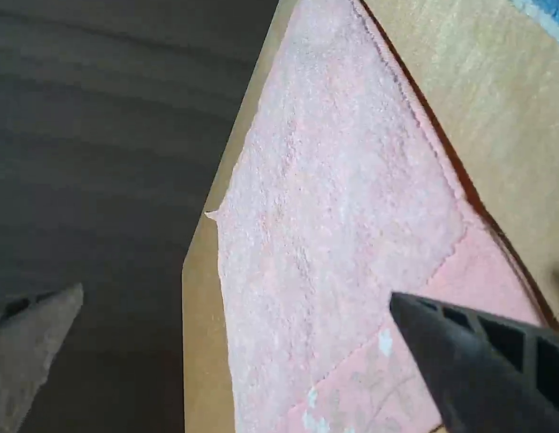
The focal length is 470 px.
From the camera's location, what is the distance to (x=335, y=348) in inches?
10.88

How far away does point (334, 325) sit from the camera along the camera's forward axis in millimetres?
278

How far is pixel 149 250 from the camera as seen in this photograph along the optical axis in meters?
1.640

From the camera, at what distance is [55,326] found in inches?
3.80

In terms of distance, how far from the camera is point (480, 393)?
8.3 cm

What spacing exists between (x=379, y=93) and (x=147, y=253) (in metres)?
1.511

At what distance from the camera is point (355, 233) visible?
26.5cm

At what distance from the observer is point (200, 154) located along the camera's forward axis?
4.329 feet

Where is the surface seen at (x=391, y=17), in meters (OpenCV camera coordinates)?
(0.066, -0.114, 0.258)

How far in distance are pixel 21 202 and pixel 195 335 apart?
1039 millimetres

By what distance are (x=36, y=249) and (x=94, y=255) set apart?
0.680 ft

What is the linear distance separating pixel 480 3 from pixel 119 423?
232.7 centimetres

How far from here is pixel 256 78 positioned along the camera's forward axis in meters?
0.498

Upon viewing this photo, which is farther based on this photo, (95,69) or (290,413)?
(95,69)

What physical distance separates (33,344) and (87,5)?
1057 mm

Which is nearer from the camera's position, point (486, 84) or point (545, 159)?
point (545, 159)

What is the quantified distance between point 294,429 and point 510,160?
0.737 ft

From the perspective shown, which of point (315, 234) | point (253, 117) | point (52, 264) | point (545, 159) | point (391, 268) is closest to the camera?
point (545, 159)

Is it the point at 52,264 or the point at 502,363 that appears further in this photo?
the point at 52,264

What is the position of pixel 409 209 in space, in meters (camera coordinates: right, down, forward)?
(0.062, -0.003, 0.224)

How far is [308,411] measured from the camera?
0.973 feet

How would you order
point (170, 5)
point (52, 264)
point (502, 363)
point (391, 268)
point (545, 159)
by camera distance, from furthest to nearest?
point (52, 264)
point (170, 5)
point (391, 268)
point (545, 159)
point (502, 363)

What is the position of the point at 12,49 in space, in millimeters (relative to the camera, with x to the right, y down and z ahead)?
(-634, -392, 987)
